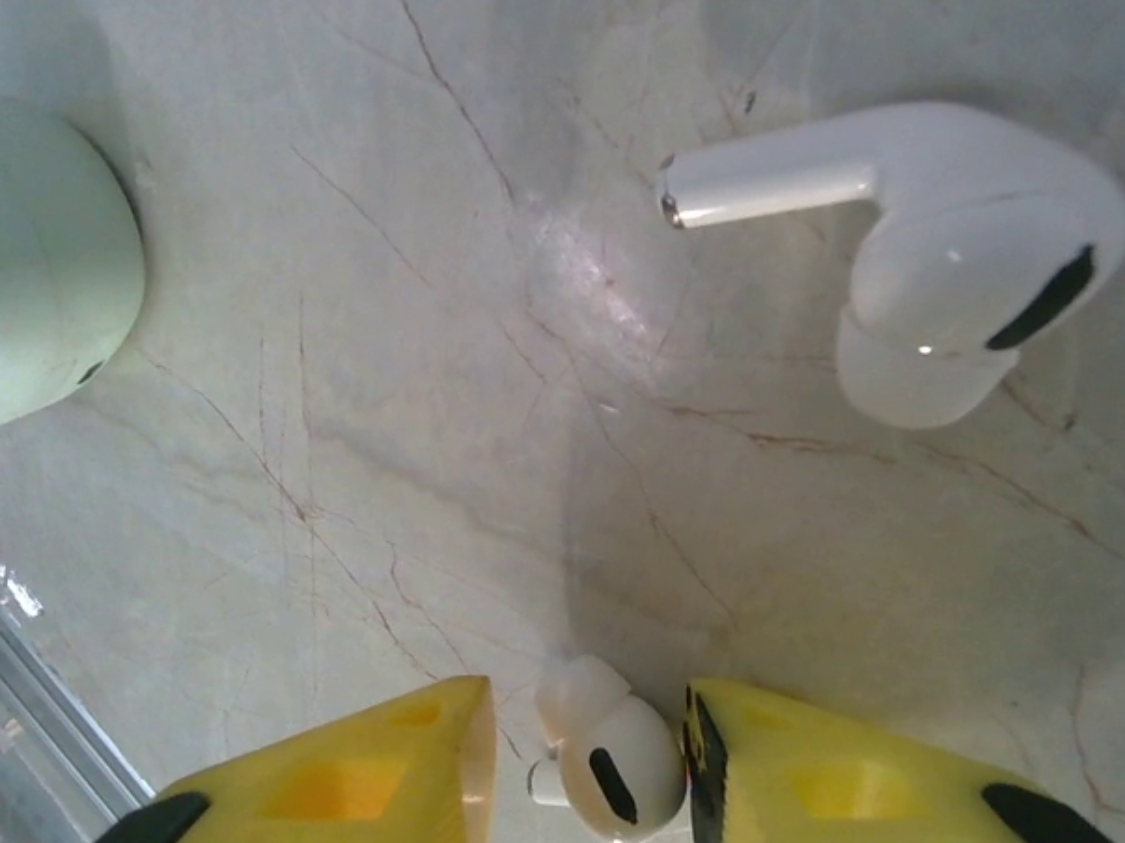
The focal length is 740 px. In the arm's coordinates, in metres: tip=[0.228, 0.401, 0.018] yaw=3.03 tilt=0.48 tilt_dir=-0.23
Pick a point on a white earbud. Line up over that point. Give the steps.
White earbud: at (618, 774)
Spot straight below the gripper: (590, 715)
Offset right in the picture ≈ 0.006 m
Offset up in the picture ≈ -0.003 m
Picture right, in the arm's axes = (cos(yaw), sin(yaw)) = (cos(3.03), sin(3.03)) = (-0.994, 0.111)
Picture up, in the arm's axes = (-sin(yaw), cos(yaw)) = (-0.111, -0.994)
Move = offset right × picture right + offset up × picture up = 0.006 × (-0.994, 0.111) + (-0.003) × (-0.111, -0.994) = (-0.006, 0.004) m
Goal = tip + move = (0.228, 0.401) + (-0.006, 0.004) = (0.222, 0.405) m
Length of the move = √((-0.006)² + 0.004²) = 0.007 m
Already lined up (within 0.02 m)? 0.007 < 0.02, so yes
